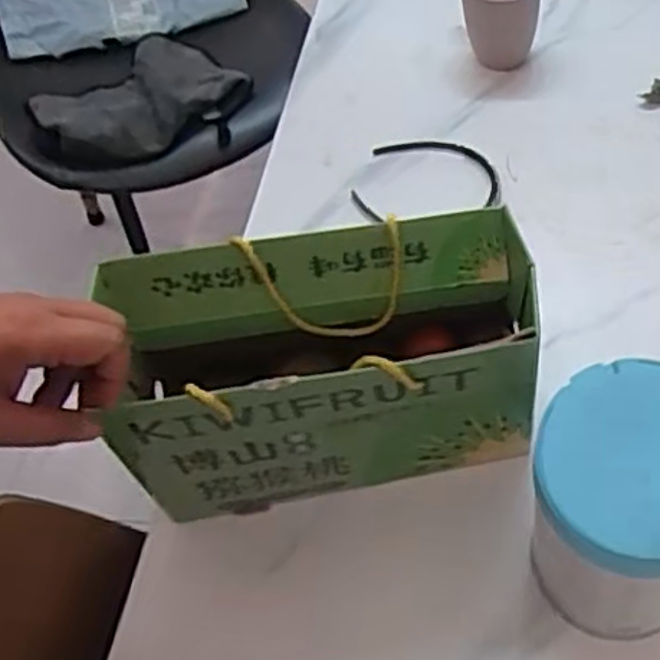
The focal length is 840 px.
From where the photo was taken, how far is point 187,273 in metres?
0.628

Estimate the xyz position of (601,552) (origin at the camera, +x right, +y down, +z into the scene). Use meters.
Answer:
(0.152, 0.124, 0.467)

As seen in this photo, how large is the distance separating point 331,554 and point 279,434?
151 mm

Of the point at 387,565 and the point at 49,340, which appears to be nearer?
the point at 49,340

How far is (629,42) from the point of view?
93.7 cm

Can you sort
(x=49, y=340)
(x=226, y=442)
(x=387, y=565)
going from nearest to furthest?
(x=49, y=340) → (x=226, y=442) → (x=387, y=565)

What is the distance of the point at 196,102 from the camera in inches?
54.23

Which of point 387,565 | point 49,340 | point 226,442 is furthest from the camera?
point 387,565

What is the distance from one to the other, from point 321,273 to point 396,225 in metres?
0.065

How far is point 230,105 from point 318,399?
0.927 m

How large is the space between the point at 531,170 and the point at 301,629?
0.474 meters

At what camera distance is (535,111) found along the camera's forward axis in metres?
0.883

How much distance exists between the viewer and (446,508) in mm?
705

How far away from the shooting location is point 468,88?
3.024 ft

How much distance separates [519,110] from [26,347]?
581mm

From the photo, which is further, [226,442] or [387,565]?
[387,565]

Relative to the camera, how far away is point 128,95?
140.6 cm

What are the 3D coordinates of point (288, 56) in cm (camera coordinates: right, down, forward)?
(-6.6, -45.5, 140.9)

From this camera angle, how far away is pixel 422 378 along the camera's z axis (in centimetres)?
55.6

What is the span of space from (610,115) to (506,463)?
1.358 feet

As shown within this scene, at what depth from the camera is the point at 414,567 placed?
0.700 m

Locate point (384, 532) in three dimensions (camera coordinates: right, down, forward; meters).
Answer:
(0.049, 0.161, 0.712)
